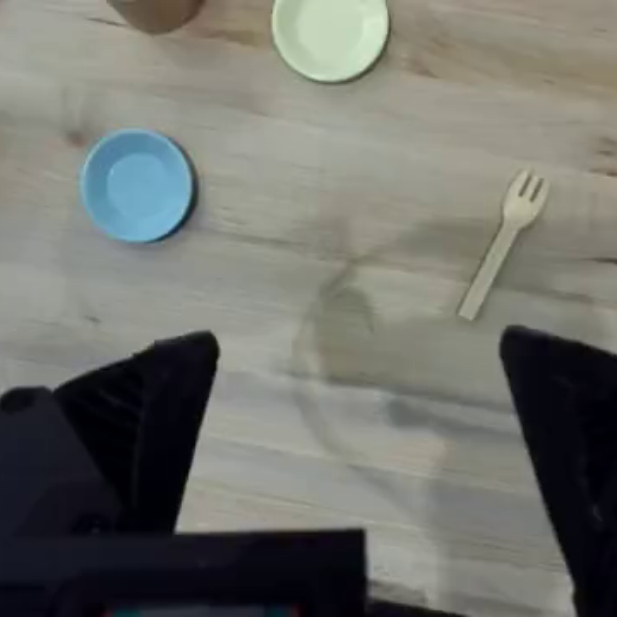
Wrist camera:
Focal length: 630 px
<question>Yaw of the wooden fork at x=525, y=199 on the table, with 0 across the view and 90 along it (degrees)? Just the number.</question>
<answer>64</answer>
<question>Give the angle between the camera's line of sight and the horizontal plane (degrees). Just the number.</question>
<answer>83</answer>
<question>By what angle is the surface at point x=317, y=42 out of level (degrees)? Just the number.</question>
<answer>2</answer>
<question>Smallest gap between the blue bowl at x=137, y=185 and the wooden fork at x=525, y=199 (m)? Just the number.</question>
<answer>0.200</answer>
